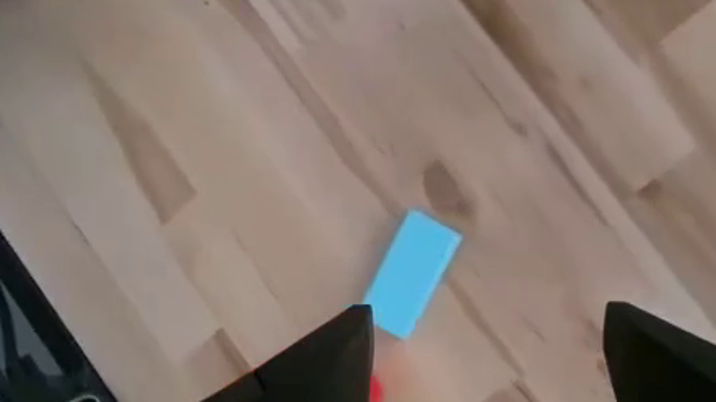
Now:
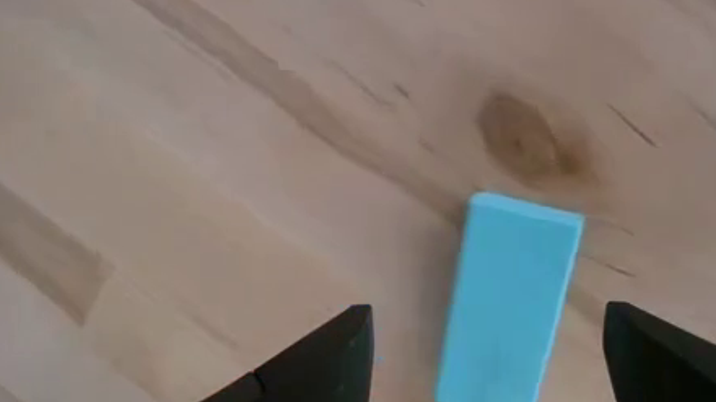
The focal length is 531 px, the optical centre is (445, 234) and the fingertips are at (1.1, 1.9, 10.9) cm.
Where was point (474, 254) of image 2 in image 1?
[401, 238]
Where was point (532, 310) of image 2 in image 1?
[422, 274]
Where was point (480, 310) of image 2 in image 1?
[396, 267]
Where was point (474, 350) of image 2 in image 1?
[387, 288]
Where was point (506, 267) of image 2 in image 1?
[415, 249]
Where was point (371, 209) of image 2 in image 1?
[357, 202]
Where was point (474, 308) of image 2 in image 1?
[393, 265]
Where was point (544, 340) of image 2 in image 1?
[424, 291]
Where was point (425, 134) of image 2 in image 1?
[396, 173]
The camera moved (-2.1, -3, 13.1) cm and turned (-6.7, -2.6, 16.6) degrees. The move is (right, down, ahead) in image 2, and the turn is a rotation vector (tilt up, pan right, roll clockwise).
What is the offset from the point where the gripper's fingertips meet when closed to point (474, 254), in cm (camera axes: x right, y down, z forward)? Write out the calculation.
Match in image 1: (401, 238)
Lens distortion: small
Corrected for the turn = (401, 238) rotated by (6.7, 2.6, -16.6) degrees = (419, 186)
Parallax in y = 186 - 254 = -68 px
Pixels from centre = 186 - 234 = -48 px
Depth = (focal length · move down - pixels from centre · move ahead) / parallax = (531 · (-3) - (-48) · 13.1) / (-68) = (-1593 - (-628.8)) / (-68) = -964.2 / (-68) = 14.2 cm
Right of the camera = (x - centre x) · depth / focal length = (474 - 445) · 14.2 / 531 = 0.8 cm
Down from the camera = (y - centre y) · depth / focal length = (254 - 234) · 14.2 / 531 = 0.5 cm
Offset = (right, down, depth) - fingertips = (0.8, 0.5, 14.2) - (1.1, 1.9, 10.9) = (-0.3, -1.4, 3.3) cm
Is that point where the fingertips would close? no
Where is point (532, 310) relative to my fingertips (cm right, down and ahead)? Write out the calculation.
Match in image 1: (422, 274)
Lens distortion: small
Corrected for the turn = (422, 274) rotated by (6.7, 2.6, -16.6) degrees = (449, 214)
Parallax in y = 214 - 310 = -96 px
Pixels from centre = 214 - 234 = -20 px
Depth = (focal length · move down - pixels from centre · move ahead) / parallax = (531 · (-3) - (-20) · 13.1) / (-96) = (-1593 - (-262)) / (-96) = -1331 / (-96) = 13.9 cm
Right of the camera = (x - centre x) · depth / focal length = (532 - 445) · 13.9 / 531 = 2.3 cm
Down from the camera = (y - centre y) · depth / focal length = (310 - 234) · 13.9 / 531 = 2.0 cm
Offset = (right, down, depth) - fingertips = (2.3, 2.0, 13.9) - (1.1, 1.9, 10.9) = (1.2, 0.1, 3.0) cm
Is that point where the fingertips would close? no
